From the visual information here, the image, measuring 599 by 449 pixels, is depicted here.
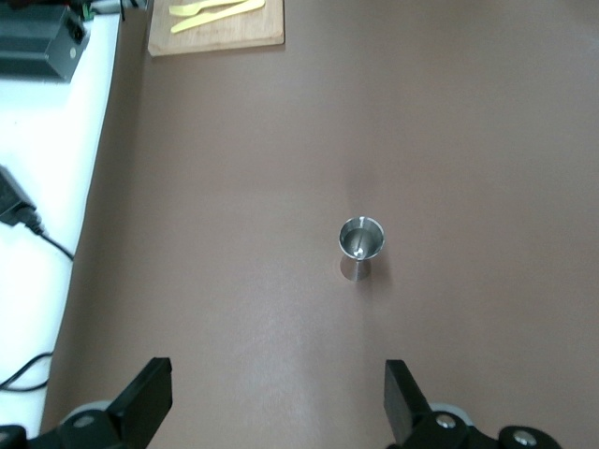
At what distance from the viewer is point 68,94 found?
0.582 metres

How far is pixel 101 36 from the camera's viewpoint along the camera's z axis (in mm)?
623

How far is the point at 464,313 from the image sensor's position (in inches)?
17.51

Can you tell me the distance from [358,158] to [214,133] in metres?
0.231

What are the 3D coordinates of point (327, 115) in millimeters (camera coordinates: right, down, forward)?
(39, -178, 571)

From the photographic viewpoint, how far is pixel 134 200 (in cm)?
54.1

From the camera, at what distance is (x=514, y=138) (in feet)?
1.743

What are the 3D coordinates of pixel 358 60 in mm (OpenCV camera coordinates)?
(95, -284, 609)

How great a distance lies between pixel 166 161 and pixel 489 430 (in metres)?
0.557

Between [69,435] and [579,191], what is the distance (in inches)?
23.76

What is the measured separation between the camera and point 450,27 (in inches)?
24.47

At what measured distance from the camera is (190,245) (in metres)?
0.506

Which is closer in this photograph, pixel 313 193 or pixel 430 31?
pixel 313 193

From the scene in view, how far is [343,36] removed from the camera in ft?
2.076

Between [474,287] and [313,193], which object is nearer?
[474,287]

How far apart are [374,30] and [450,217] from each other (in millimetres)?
368
